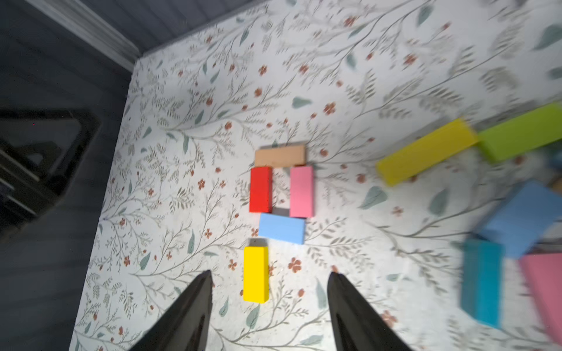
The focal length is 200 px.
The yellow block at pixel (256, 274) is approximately 3.4 cm in width.
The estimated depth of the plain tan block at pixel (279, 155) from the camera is 27.9 cm.
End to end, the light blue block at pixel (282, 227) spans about 6.0 cm.
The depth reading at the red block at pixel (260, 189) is 27.8 cm.
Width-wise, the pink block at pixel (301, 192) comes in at 3.1 cm.
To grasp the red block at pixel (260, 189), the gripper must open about 3.3 cm.
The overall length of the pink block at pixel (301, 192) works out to 6.2 cm.
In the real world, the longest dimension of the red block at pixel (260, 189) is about 6.0 cm.
